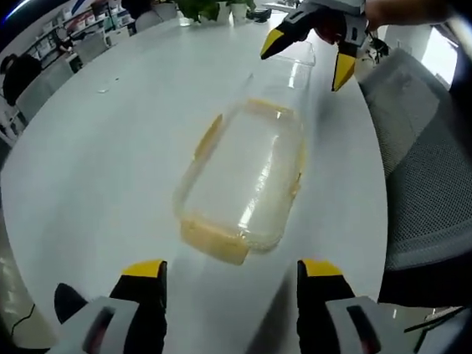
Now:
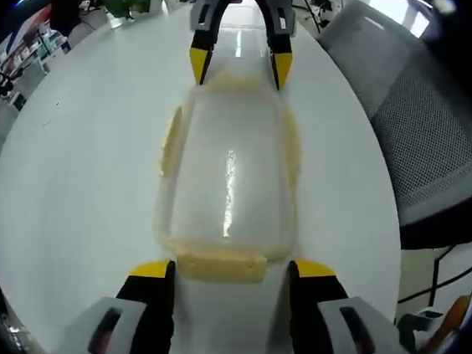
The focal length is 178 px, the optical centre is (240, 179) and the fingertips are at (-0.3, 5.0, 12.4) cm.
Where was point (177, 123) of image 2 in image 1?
[216, 125]
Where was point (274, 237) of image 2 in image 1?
[264, 230]
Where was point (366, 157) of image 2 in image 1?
[368, 195]
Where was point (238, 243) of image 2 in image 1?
[233, 225]
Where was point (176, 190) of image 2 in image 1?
[201, 172]
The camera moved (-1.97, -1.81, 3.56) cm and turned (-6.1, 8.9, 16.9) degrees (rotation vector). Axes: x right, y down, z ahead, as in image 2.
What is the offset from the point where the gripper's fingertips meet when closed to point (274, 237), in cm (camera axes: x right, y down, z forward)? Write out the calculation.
Match in image 1: (264, 230)
Lens distortion: small
Corrected for the turn = (264, 230) rotated by (6.1, -8.9, -16.9) degrees = (247, 205)
Parallax in y = 205 - 237 = -32 px
Pixels from centre = 205 - 179 = 26 px
Depth = (focal length × move down - pixels from centre × move ahead) / parallax = (178 × (-1.81) - 26 × 3.56) / (-32) = (-322.18 - 92.56) / (-32) = -414.74 / (-32) = 13.0 cm
Right of the camera ≈ 2.7 cm
Down from the camera ≈ 4.5 cm
Offset = (right, down, depth) - fingertips = (2.7, 4.5, 13.0) - (-0.3, 5.0, 12.4) = (3.0, -0.5, 0.6) cm
Would closing now pinch that exact spot? maybe
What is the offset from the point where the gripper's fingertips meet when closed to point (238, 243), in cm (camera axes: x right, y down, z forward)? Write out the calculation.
Match in image 1: (233, 225)
Lens distortion: small
Corrected for the turn = (233, 225) rotated by (6.1, -8.9, -16.9) degrees = (217, 210)
Parallax in y = 210 - 243 = -33 px
Pixels from centre = 210 - 179 = 31 px
Depth = (focal length × move down - pixels from centre × move ahead) / parallax = (178 × (-1.81) - 31 × 3.56) / (-33) = (-322.18 - 110.36) / (-33) = -432.54 / (-33) = 13.1 cm
Right of the camera ≈ -0.1 cm
Down from the camera ≈ 5.0 cm
Offset = (right, down, depth) - fingertips = (-0.1, 5.0, 13.1) - (-0.3, 5.0, 12.4) = (0.2, 0.0, 0.7) cm
Would closing now pinch that exact spot? maybe
